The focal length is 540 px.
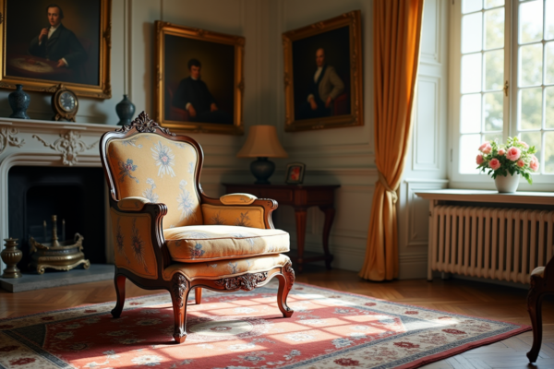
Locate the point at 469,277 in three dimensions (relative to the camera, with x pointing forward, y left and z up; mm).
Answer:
(4234, -1499, -723)

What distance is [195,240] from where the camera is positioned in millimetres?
2588

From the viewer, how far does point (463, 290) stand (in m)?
3.87

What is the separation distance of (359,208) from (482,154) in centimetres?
114

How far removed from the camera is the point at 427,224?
174 inches

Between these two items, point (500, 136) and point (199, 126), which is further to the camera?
point (199, 126)

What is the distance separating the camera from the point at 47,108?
4258 millimetres

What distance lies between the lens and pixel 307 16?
5.11 m

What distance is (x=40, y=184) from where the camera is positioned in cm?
432

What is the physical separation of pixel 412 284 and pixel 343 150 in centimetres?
133

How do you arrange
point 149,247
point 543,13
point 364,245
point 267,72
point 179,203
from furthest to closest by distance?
point 267,72, point 364,245, point 543,13, point 179,203, point 149,247

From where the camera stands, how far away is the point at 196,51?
5.02 metres

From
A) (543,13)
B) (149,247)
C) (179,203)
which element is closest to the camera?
(149,247)

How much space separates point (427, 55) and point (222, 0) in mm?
2104

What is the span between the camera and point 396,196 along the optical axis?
14.0 feet

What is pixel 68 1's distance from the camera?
170 inches

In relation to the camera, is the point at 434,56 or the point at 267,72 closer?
the point at 434,56

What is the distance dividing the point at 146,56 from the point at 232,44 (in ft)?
2.91

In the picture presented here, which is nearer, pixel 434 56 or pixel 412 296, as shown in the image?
pixel 412 296

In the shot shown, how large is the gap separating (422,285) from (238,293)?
1382mm

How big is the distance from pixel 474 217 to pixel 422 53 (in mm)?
1359

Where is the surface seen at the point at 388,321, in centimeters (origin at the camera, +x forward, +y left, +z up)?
(295, -60, -74)

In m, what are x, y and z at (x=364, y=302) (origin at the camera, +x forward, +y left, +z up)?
(3.43, -0.55, -0.74)
